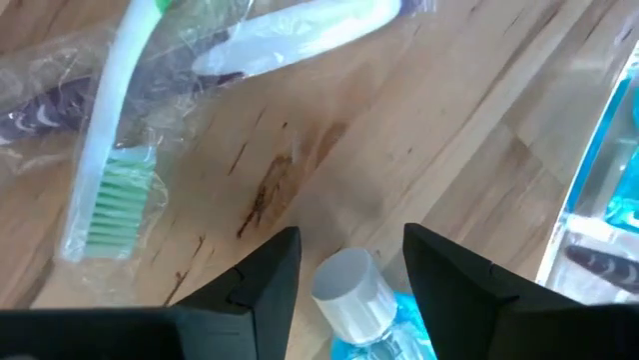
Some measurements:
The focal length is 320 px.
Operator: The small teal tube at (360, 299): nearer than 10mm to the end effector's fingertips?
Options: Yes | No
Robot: No
